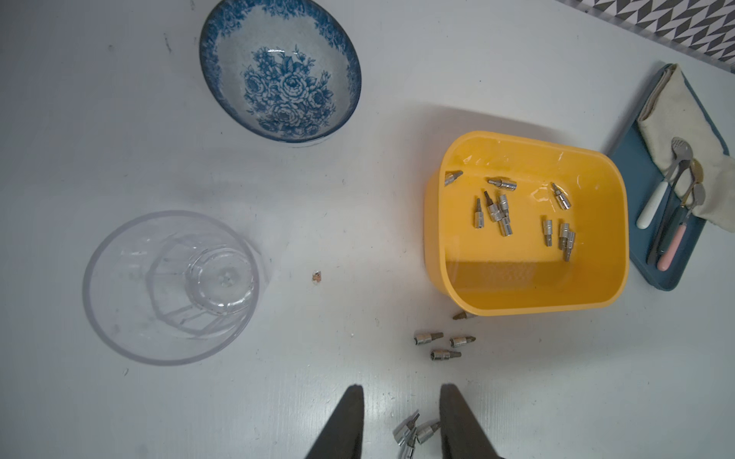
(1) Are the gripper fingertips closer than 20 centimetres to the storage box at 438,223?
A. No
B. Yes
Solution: B
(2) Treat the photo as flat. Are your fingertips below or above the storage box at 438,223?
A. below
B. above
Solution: A
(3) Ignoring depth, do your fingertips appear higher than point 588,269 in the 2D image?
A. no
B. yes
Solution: A
